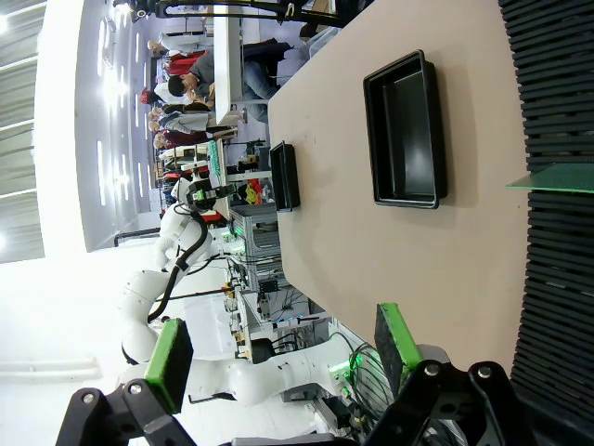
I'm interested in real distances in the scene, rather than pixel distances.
Point (44, 60) to point (60, 304), how far?

Around 9.8 feet.

Give me the range from the camera to point (60, 304).

It's roughly 11.0 feet from the lens.

For point (46, 36) and point (567, 229), whose distance to the camera is larger?

Farther: point (46, 36)

Of point (111, 314) and point (445, 181), is the latter farther from the camera?

No

Check whether the distance from the camera to point (306, 26) exceeds 10 feet.

No

